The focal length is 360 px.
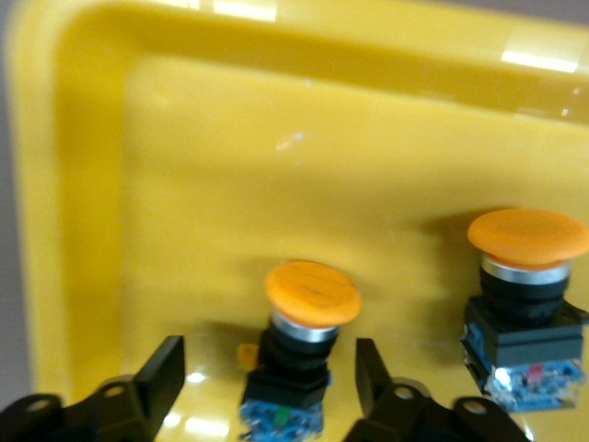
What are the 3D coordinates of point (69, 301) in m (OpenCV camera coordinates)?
(-0.091, 0.032, 0.141)

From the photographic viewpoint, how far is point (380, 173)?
0.15 m

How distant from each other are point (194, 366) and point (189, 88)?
0.13 metres

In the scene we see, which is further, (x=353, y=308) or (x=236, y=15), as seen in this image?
(x=353, y=308)

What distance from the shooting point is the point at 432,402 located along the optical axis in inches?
4.36

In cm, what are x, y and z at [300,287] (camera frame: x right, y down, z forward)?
(0.2, 2.7, 14.8)

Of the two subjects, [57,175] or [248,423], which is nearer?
[57,175]

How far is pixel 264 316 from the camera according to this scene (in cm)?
17.0

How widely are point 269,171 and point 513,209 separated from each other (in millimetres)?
101

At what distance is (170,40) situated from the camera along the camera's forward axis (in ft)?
0.40

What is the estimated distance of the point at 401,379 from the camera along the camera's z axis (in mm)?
175

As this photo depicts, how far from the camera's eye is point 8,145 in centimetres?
15.1

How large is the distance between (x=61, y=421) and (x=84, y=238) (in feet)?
0.22

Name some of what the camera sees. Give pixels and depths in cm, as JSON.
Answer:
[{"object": "yellow tray", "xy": [84, 185], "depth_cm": 13.5}]

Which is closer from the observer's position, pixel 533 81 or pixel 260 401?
pixel 533 81

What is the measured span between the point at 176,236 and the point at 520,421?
19.6 centimetres

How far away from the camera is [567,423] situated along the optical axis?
18.1 cm

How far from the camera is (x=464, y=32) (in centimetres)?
10.4
